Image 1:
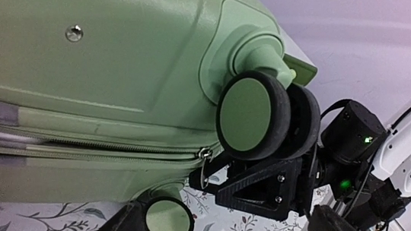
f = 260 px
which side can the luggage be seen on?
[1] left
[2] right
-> 1
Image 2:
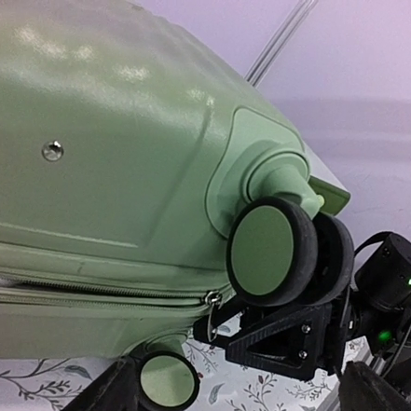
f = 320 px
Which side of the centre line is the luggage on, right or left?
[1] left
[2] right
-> 1
